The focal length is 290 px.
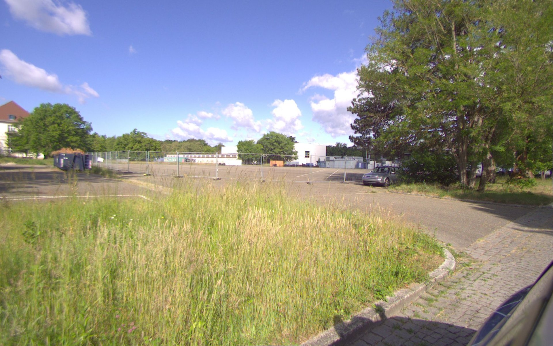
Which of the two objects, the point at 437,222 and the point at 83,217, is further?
the point at 437,222

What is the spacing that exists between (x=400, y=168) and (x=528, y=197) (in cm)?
680

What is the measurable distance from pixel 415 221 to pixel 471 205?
17.2ft

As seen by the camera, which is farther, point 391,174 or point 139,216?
point 391,174

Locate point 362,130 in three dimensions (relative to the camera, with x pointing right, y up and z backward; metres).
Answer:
(7.73, 3.26, -24.68)

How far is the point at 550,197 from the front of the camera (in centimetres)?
1365

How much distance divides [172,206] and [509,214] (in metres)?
10.5

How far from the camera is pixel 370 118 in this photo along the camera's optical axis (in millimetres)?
23682

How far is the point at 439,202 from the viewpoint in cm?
1192

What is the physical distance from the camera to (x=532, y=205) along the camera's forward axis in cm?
1222

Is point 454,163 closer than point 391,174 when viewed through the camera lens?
Yes

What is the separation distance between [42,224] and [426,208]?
1042cm

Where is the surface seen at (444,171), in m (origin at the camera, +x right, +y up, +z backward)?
(10.38, -0.10, -17.30)

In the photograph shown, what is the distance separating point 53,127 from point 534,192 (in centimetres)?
7761

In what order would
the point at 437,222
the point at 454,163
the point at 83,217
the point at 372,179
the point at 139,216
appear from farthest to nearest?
the point at 372,179
the point at 454,163
the point at 437,222
the point at 139,216
the point at 83,217

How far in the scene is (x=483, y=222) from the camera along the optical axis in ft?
26.3

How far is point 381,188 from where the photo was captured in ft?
60.7

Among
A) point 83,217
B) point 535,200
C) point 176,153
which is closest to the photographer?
point 83,217

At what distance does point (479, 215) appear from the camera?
9051mm

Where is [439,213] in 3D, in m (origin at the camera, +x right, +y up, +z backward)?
(5.33, -1.34, -9.17)

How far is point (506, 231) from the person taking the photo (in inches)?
283

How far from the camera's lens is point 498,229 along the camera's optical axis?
23.4 ft

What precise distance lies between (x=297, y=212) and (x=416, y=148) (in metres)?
17.0
